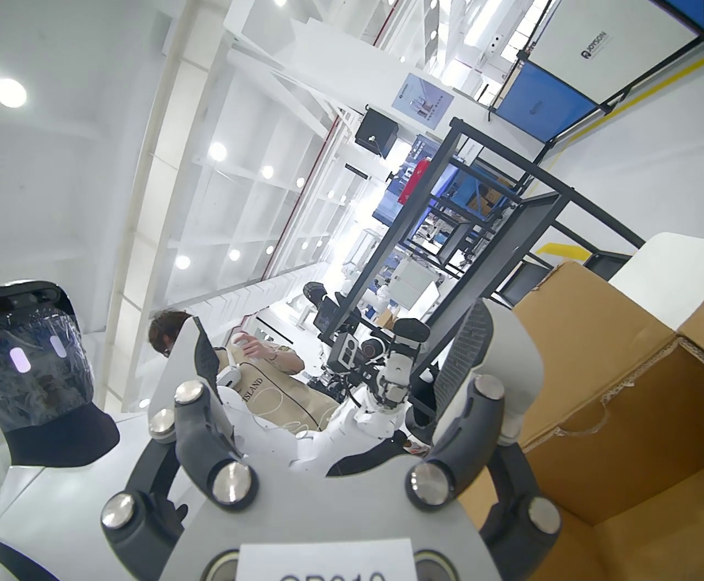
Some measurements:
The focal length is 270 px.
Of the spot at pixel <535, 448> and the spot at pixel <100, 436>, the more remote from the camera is the spot at pixel <100, 436>.
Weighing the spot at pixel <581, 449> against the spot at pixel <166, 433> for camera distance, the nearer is the spot at pixel <166, 433>.
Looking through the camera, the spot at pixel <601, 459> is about 26.7cm away.
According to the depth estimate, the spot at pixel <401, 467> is 6.6cm from the camera.
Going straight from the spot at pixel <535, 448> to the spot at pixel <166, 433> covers 36.7cm.
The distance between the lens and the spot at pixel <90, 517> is 30.6cm.
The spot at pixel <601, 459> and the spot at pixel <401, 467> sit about 35.5cm from each other.
